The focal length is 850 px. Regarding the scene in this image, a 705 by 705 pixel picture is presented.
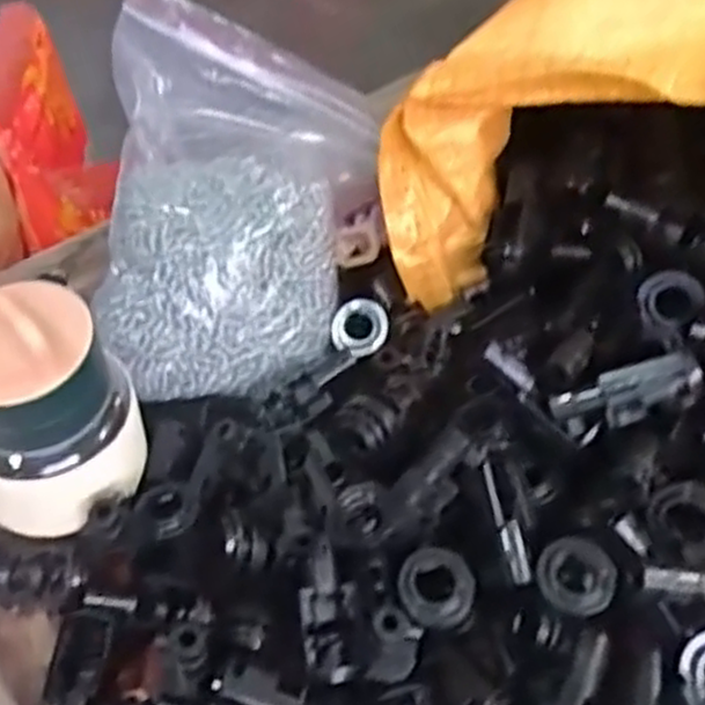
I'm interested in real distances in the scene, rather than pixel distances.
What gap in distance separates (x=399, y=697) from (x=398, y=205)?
22.4 centimetres

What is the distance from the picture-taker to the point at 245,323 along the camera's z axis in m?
0.390

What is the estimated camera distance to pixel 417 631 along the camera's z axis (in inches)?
12.50

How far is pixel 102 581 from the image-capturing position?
0.371 meters

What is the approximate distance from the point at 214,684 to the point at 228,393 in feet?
0.447

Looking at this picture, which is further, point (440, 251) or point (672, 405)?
point (440, 251)

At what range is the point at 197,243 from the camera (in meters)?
0.380

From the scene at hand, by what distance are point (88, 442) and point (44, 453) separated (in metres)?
0.020

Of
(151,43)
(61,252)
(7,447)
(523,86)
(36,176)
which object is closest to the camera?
(7,447)

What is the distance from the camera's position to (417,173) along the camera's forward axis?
41.6 centimetres

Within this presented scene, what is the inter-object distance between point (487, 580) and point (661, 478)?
75 millimetres

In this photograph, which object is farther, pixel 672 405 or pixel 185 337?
pixel 185 337

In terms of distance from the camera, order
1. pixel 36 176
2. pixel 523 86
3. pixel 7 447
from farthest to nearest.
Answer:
1. pixel 36 176
2. pixel 523 86
3. pixel 7 447

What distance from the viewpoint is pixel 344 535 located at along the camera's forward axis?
12.73 inches

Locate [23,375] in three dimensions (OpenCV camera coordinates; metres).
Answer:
(-0.120, 0.009, 0.301)

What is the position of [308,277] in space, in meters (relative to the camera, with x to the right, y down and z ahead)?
(-0.021, -0.036, 0.402)

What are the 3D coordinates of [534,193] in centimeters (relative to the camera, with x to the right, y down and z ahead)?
(8.3, -7.4, 40.3)

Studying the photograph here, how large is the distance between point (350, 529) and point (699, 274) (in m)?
0.182

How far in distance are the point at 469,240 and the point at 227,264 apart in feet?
0.414

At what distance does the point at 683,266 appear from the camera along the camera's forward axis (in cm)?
37.2

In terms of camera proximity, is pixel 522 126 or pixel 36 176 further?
pixel 36 176

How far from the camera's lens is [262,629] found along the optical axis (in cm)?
34.0

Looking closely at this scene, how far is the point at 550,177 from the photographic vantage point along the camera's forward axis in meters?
0.406
